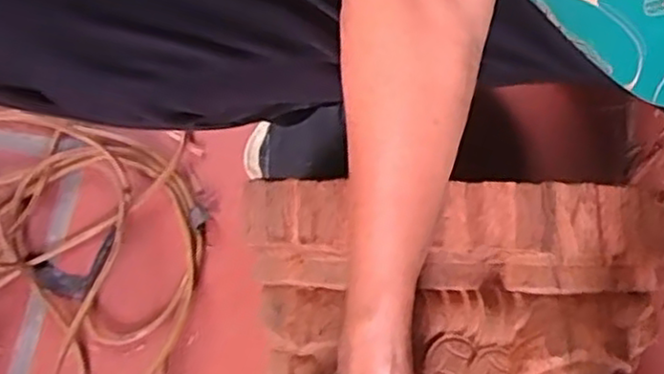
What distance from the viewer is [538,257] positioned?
0.410m

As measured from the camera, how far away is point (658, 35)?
0.304 m

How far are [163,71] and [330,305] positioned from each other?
199 millimetres

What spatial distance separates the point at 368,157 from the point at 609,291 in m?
0.187

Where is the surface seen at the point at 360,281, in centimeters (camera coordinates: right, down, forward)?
(1.9, 5.0, 38.3)

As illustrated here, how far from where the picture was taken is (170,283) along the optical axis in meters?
0.678

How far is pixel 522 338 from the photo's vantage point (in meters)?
0.422

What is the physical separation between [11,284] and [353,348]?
426 mm

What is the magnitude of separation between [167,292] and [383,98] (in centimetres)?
39.0

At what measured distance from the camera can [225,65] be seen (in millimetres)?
328

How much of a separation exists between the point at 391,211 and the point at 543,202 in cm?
10.6

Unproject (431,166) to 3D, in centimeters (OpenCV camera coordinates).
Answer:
(5.5, -1.1, 36.9)

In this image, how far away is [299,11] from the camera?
0.343 m

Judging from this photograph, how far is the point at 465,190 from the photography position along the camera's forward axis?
16.61 inches

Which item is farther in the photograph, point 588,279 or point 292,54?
point 588,279

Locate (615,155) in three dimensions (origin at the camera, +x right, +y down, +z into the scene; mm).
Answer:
(264, -28, 608)

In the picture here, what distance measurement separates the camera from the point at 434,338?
429mm

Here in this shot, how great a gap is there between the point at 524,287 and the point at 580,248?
0.042m

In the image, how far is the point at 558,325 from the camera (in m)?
0.417
